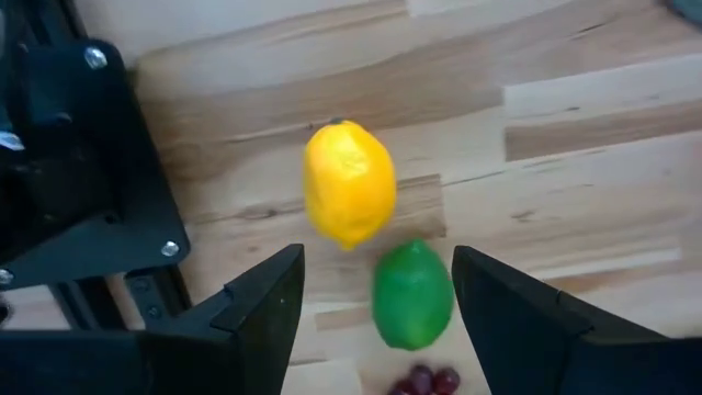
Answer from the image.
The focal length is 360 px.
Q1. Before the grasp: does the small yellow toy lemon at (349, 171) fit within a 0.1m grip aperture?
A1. Yep.

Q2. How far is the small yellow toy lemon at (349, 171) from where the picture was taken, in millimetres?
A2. 173mm.

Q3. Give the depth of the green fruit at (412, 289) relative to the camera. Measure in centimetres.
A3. 20.0cm.

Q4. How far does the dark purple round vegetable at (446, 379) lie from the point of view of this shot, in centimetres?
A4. 26.0cm.

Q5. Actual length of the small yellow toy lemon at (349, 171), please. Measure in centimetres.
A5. 6.8cm.

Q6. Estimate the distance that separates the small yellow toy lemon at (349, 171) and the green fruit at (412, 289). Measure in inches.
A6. 3.1in.

